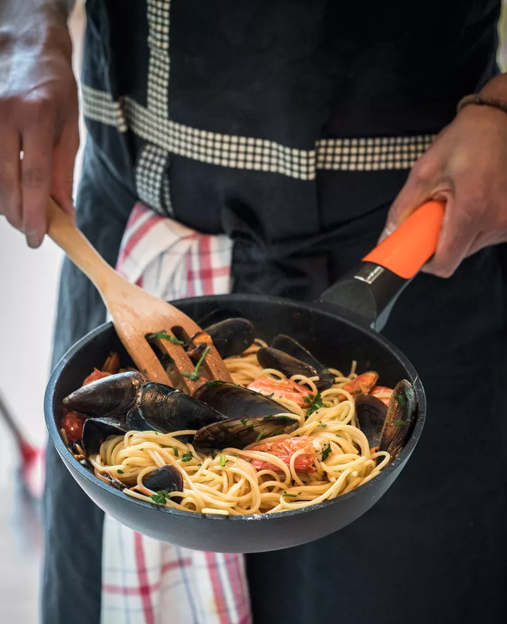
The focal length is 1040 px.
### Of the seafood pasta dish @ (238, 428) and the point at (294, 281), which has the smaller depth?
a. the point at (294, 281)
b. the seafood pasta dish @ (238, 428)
b.

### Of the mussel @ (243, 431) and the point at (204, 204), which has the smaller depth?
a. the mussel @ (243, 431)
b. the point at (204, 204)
a.

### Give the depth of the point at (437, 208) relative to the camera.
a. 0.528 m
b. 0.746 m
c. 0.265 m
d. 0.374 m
b.

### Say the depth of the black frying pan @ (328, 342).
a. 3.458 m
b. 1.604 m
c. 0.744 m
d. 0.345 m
c.

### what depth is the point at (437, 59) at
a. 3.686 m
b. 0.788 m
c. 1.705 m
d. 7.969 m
b.

